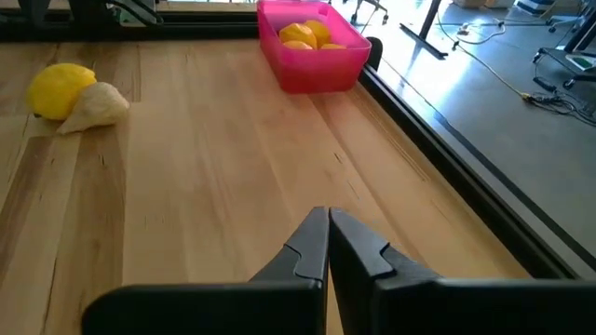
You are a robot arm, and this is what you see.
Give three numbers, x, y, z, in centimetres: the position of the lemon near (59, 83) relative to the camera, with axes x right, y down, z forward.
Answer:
-24.4, -8.5, 29.8
